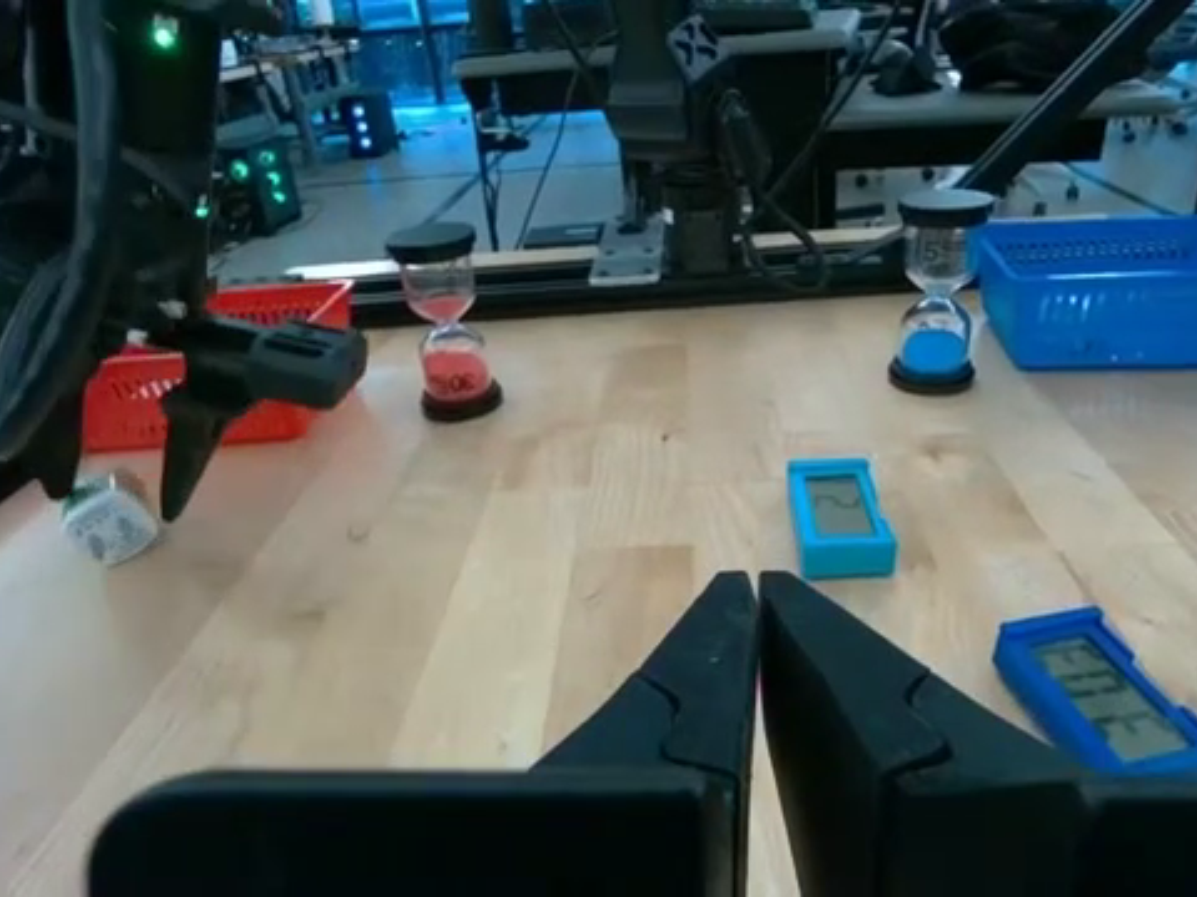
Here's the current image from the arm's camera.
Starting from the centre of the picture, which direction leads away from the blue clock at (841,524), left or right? left
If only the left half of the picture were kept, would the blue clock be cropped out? yes
